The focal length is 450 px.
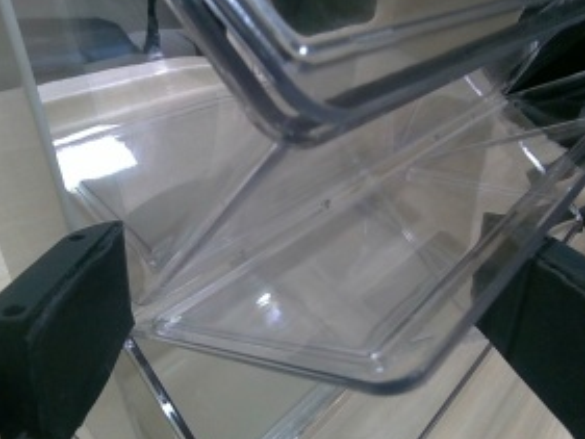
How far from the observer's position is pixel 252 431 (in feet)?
0.734

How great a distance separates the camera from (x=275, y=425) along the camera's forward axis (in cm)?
22.9

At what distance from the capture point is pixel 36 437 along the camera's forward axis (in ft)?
0.210

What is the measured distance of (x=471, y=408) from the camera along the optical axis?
0.258m

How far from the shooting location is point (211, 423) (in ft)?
0.732

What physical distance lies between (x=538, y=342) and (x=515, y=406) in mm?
214

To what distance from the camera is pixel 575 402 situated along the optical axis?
0.248ft

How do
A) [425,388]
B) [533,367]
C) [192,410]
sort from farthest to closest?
[425,388] → [192,410] → [533,367]

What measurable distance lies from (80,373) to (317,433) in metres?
0.183

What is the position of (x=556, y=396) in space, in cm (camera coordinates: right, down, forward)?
(4.5, 3.0, 8.0)

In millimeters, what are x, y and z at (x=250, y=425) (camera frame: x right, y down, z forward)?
(-21, 103, 226)

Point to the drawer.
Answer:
(307, 279)

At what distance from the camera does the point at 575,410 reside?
7.6cm

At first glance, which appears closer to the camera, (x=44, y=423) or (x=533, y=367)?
(x=44, y=423)

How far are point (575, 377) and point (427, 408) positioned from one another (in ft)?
0.639

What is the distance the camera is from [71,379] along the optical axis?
71 mm

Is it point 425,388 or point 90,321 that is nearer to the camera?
point 90,321
